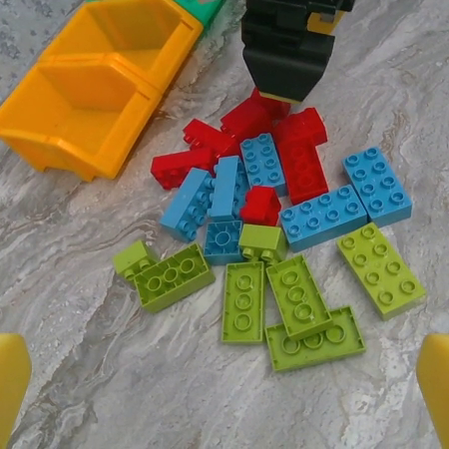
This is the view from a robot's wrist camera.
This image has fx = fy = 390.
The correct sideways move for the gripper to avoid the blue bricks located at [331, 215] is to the left.
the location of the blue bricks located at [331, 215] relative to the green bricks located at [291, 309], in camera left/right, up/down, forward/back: 0.036 m to the right, 0.069 m up and 0.024 m forward
